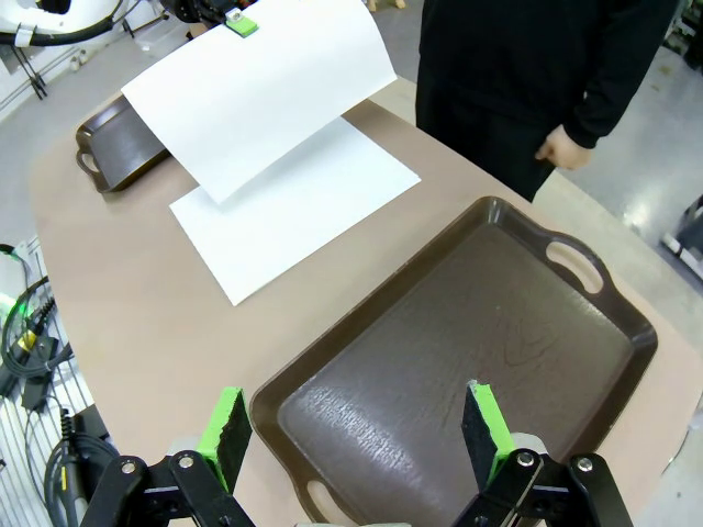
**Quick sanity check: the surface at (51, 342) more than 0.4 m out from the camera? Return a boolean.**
True

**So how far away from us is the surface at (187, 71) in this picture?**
38.3 cm

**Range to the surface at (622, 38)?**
40.9 cm

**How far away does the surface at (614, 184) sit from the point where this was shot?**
163.6 cm

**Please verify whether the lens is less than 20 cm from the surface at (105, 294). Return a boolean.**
False

